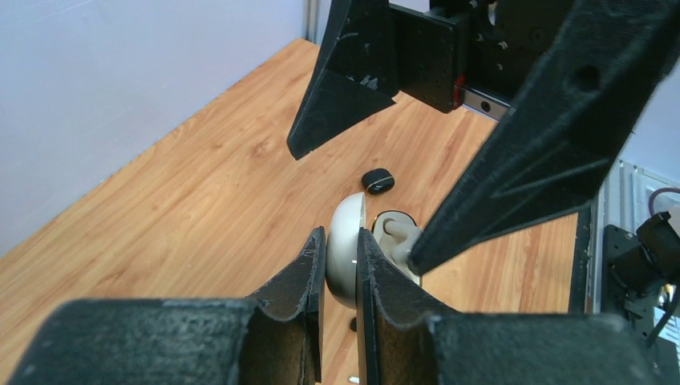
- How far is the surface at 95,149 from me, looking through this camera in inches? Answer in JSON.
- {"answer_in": 19.4}
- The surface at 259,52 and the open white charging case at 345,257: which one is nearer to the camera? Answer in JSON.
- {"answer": "open white charging case at 345,257"}
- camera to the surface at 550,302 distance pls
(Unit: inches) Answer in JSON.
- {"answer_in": 20.1}
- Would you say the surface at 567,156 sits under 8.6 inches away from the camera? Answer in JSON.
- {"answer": true}
